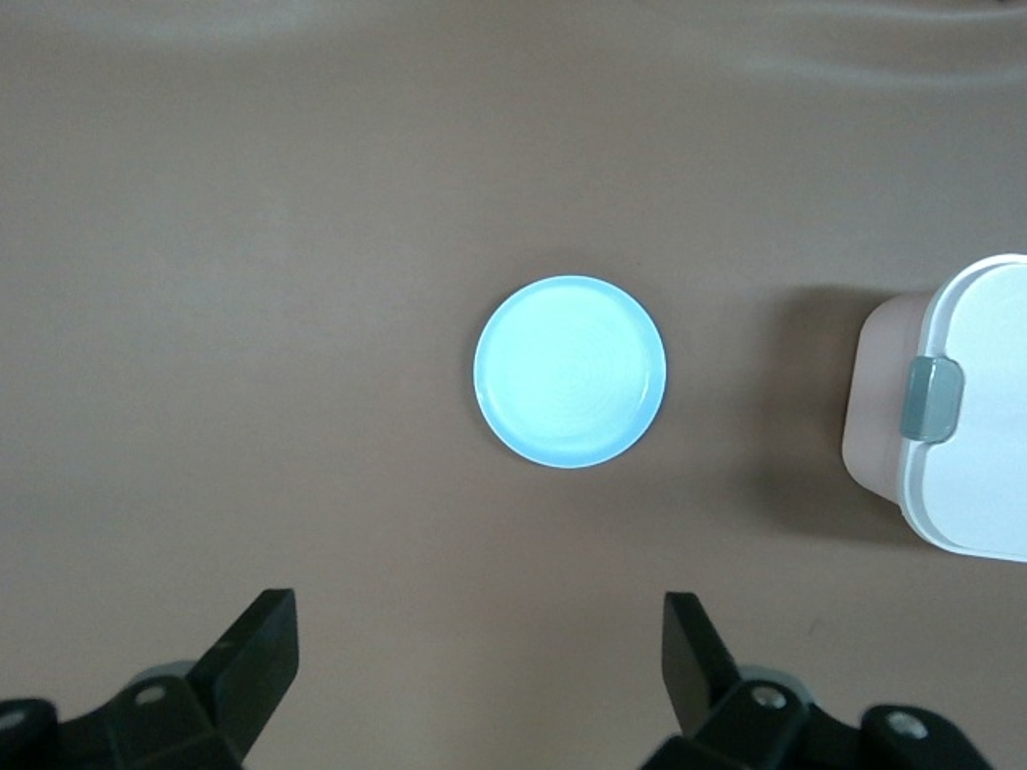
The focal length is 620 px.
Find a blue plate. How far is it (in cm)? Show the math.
Pixel: (568, 360)
Endpoints: (474, 372), (665, 372)
Span in the image = 665 - 474 = 191 px
True span ≈ 18.7 cm
Distance = focal length * true span / span in the image = 620 * 18.7 / 191 = 60.7 cm
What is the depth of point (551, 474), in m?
0.628
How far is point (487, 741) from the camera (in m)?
0.649
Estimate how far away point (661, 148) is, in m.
0.604
